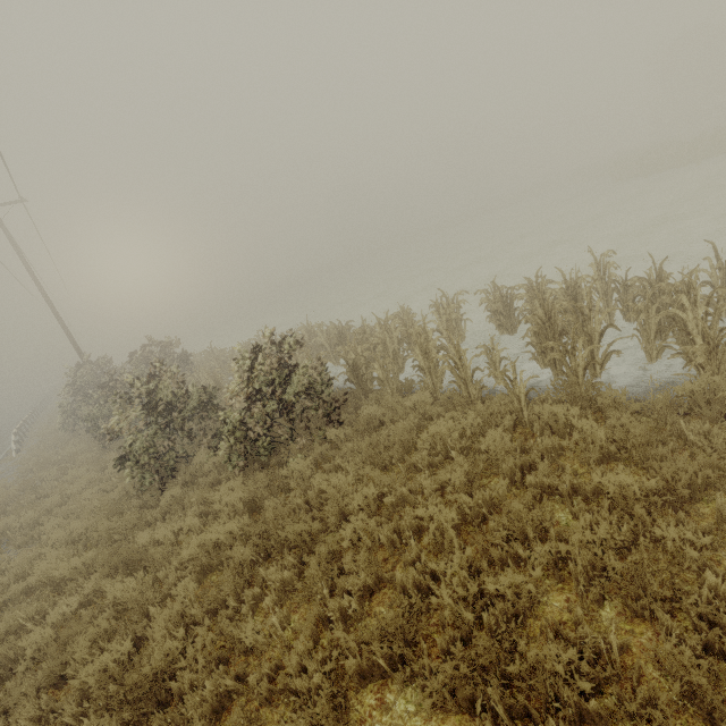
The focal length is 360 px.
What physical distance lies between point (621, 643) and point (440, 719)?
1615mm

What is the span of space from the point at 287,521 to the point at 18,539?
905 cm

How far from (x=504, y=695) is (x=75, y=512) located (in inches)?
454

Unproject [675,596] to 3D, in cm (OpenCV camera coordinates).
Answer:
(284, 212, 330)

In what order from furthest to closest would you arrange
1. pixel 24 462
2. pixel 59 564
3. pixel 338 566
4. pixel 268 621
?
pixel 24 462 > pixel 59 564 > pixel 338 566 > pixel 268 621

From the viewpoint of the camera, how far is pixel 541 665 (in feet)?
9.39

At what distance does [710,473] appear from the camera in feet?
12.2

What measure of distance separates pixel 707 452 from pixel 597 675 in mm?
2907

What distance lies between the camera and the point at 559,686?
2754 mm

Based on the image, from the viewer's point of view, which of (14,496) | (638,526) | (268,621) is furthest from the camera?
(14,496)

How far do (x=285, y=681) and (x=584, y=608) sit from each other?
3003 millimetres

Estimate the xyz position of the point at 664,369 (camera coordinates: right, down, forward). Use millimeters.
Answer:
(5468, 113, 6590)

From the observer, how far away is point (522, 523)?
4.23 m

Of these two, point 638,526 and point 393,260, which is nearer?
point 638,526

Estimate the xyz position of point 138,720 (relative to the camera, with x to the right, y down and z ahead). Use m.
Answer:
(-2.51, 4.02, 4.07)

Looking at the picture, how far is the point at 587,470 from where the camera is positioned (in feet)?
16.4

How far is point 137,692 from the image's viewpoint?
399 centimetres

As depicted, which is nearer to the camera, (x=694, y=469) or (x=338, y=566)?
(x=694, y=469)

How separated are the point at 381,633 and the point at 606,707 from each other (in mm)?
1909

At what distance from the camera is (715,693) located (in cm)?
255

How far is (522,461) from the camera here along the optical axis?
5238 mm

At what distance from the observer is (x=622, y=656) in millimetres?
3090

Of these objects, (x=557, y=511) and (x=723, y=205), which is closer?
(x=557, y=511)
